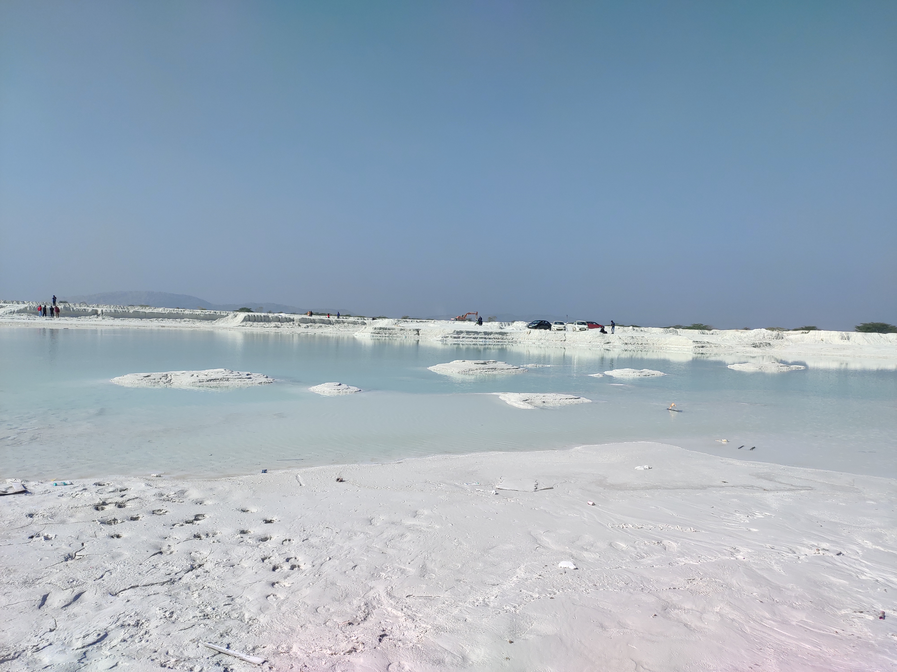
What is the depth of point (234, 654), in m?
3.426
